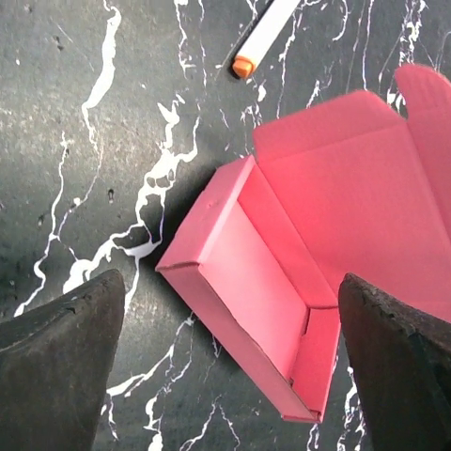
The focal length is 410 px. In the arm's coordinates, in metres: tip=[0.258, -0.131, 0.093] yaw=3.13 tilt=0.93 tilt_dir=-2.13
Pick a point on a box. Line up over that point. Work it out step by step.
Box: at (335, 207)
Going straight down, the gripper lands at: (193, 264)
Gap right in the image: about 0.083 m
Gap up in the image: about 0.021 m
Image right, in the arm's axes = (cos(yaw), sin(yaw)) = (cos(3.13), sin(3.13)) = (-1.000, 0.012)
Image up, in the arm's axes = (-sin(yaw), cos(yaw)) = (-0.012, -1.000)
Move = gap right * image right + gap up * image up = 0.083 * (-1.000, 0.012) + 0.021 * (-0.012, -1.000) = (-0.083, -0.020) m
New position = tip + move = (0.258, -0.131) + (-0.083, -0.020) = (0.175, -0.151) m
Length of the move = sqrt((-0.083)^2 + (-0.020)^2) = 0.085 m
Lined up before the move (within 0.02 m)? 0.085 >= 0.02, so no
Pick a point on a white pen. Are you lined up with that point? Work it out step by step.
White pen: at (265, 32)
Going straight down, the gripper lands at: (193, 264)
Gap right in the image: about 0.069 m
Gap up in the image: about 0.118 m
Image right, in the arm's axes = (cos(yaw), sin(yaw)) = (cos(3.13), sin(3.13)) = (-1.000, 0.012)
Image up, in the arm's axes = (-sin(yaw), cos(yaw)) = (-0.012, -1.000)
Move = gap right * image right + gap up * image up = 0.069 * (-1.000, 0.012) + 0.118 * (-0.012, -1.000) = (-0.070, -0.117) m
New position = tip + move = (0.258, -0.131) + (-0.070, -0.117) = (0.188, -0.248) m
Length of the move = sqrt((-0.070)^2 + (-0.117)^2) = 0.136 m
Lined up (within 0.02 m)? 0.136 >= 0.02, so no
